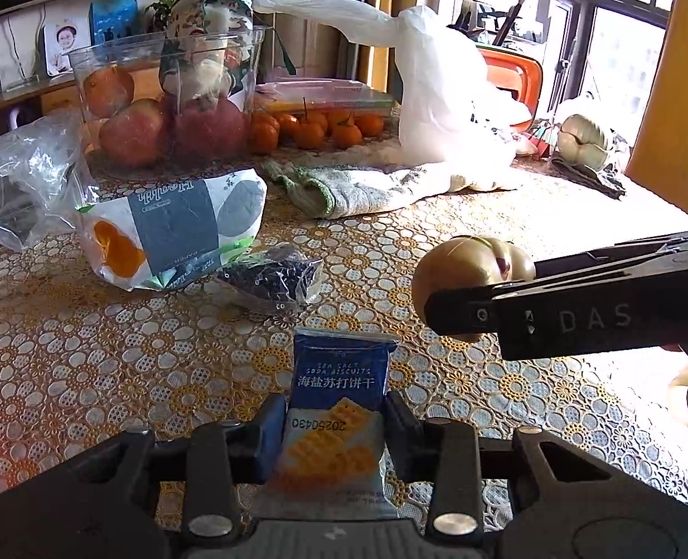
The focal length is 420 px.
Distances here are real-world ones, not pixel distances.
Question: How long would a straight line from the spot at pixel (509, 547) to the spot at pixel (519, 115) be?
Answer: 51.5 cm

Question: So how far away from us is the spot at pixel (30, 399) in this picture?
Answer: 17.3 cm

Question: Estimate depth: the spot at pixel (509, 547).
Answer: 5.0 cm

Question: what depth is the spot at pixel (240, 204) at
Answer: 23.6 cm

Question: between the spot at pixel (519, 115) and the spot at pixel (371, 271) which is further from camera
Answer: The spot at pixel (519, 115)

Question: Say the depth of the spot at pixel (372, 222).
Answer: 34.6 cm

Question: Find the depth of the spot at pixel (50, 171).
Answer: 28.1 cm

